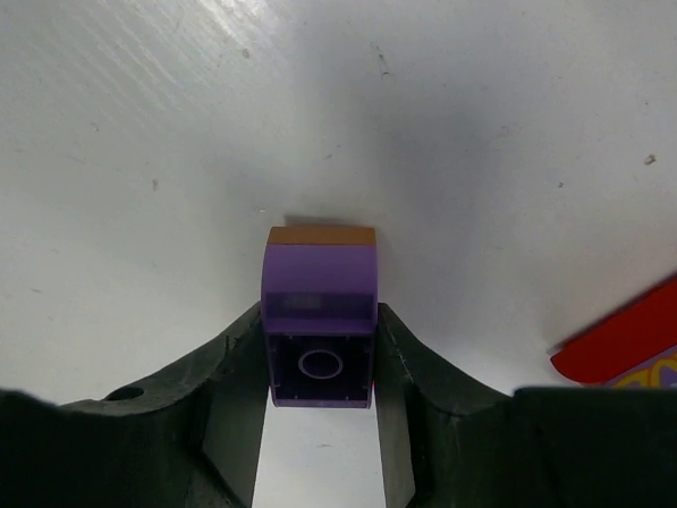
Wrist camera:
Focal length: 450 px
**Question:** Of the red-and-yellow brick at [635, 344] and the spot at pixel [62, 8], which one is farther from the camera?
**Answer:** red-and-yellow brick at [635, 344]

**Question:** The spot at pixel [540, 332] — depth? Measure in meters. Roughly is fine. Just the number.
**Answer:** 0.16

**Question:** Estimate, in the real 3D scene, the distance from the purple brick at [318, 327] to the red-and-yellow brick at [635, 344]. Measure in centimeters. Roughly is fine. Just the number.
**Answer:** 10

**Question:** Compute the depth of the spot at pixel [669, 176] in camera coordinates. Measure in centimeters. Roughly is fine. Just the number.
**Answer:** 12

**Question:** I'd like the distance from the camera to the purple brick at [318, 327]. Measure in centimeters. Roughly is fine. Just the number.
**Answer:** 12

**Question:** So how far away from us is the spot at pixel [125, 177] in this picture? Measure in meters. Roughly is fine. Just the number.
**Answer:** 0.14

